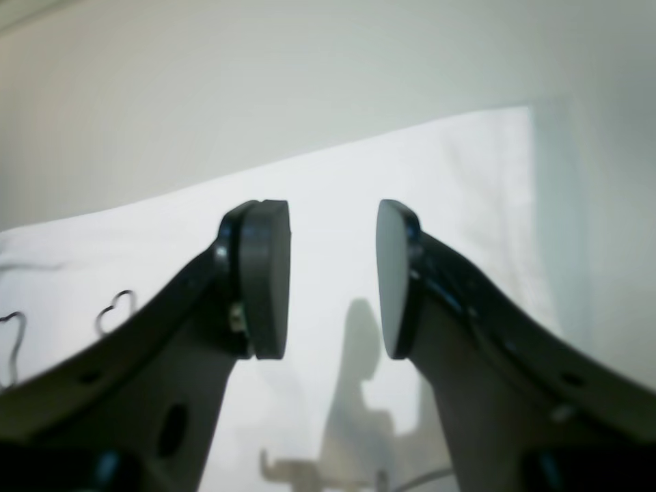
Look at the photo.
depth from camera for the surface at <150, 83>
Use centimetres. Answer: 34.3
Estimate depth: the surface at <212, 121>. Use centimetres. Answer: 31.1
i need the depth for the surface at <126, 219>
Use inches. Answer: 12.0
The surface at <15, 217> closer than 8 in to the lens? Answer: Nope.
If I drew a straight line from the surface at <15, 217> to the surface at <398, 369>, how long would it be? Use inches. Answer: 13.7
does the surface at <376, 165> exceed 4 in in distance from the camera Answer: Yep.
